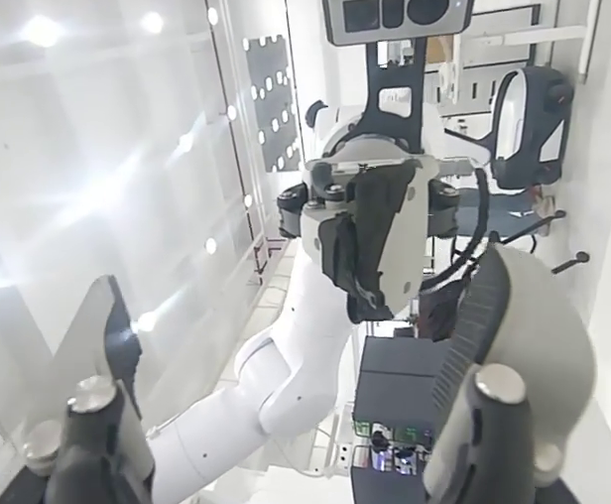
What depth would a depth sensor at the camera report for the point at (566, 124)?
[1] 256 centimetres
[2] 986 centimetres
[3] 502 centimetres
[4] 130 centimetres

1

In three-dimensional space, how far apart are the point at (588, 75) and the point at (228, 230)?
[1] 519 centimetres
[2] 248 centimetres
[3] 359 centimetres
[4] 751 centimetres

1

hey which is further back, the point at (226, 178) or the point at (548, 157)
[1] the point at (226, 178)
[2] the point at (548, 157)

1

